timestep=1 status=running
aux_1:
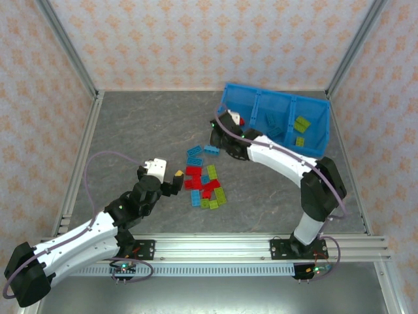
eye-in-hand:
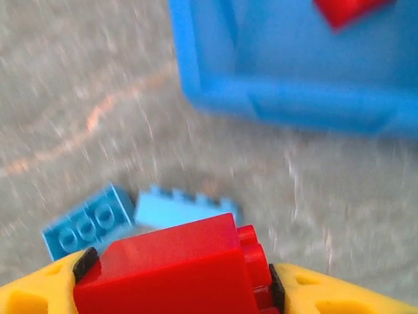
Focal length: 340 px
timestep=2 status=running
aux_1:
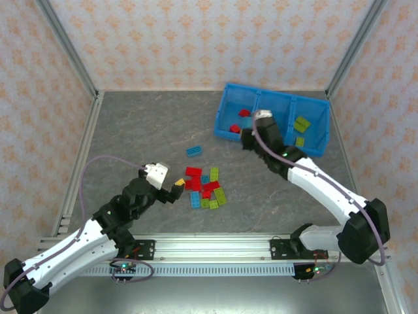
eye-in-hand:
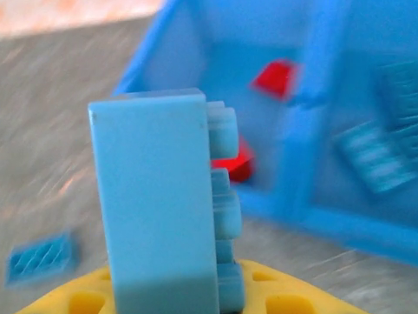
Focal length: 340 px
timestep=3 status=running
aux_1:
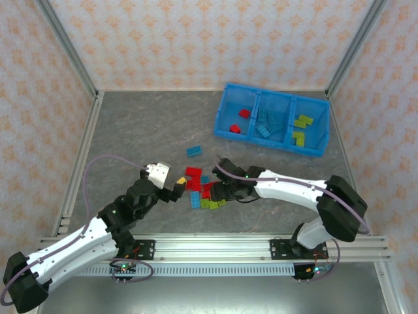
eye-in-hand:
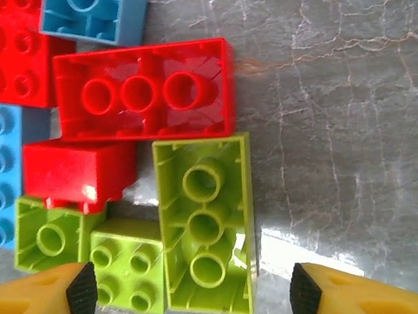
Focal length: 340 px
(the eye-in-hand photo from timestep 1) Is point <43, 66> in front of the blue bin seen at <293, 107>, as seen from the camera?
no

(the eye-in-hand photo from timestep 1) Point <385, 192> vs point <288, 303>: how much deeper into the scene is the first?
Looks like 5.7 inches.

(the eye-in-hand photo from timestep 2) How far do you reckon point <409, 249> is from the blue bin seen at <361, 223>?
That's roughly 1.3 inches.

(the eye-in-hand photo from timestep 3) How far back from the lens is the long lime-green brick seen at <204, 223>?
I'd estimate 5.0 inches.

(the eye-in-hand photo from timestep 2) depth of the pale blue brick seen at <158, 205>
The depth is 2.3 inches.

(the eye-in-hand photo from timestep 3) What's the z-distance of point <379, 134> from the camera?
That's 4.8 inches.

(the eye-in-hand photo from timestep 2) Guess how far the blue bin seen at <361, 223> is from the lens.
Close to 9.5 inches.

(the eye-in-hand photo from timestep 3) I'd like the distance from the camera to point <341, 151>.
I'd estimate 5.0 inches.

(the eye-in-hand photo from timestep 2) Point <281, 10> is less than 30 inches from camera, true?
yes

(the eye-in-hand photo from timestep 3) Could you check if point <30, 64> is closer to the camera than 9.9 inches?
yes

